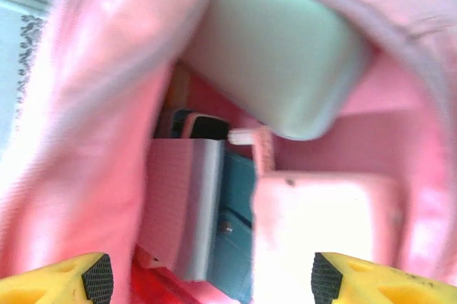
To push the pale pink book at 320,243 toward the teal book at 238,227, should I put my hand on the left or right side of the pale pink book at 320,243, as seen from the camera? Return JSON. Answer: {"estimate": "right"}
To push the pale pink book at 320,243 toward the gripper, which side of it should your hand go on, right or left, as seen from the camera? Return JSON. Answer: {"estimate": "right"}
Would a student be correct in claiming the camera is closer to the pale pink book at 320,243 than to the teal book at 238,227? Return JSON. Answer: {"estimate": "yes"}
In a camera frame with z pointing forward, is the z-offset from the pale pink book at 320,243 to the teal book at 238,227 negative or positive? Return JSON. Answer: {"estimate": "positive"}
